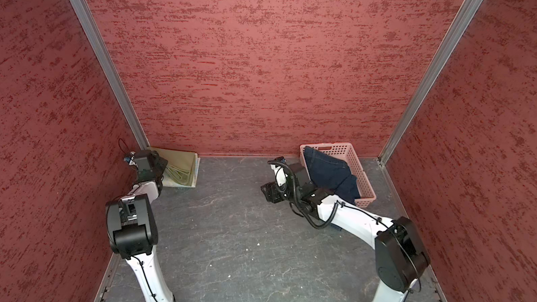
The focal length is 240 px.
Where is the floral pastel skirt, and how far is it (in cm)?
(198, 159), 121.8 cm
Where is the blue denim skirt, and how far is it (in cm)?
(322, 165), 117.4 cm
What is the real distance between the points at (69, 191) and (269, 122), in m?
0.783
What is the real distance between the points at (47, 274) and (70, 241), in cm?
11.0
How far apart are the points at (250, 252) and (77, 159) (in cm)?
65.3
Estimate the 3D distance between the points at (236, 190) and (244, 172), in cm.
11.4
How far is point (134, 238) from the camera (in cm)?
55.8
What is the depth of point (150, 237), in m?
0.566
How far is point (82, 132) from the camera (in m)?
0.791
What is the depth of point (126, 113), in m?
1.041
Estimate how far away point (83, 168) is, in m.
0.795
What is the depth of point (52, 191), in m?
0.672
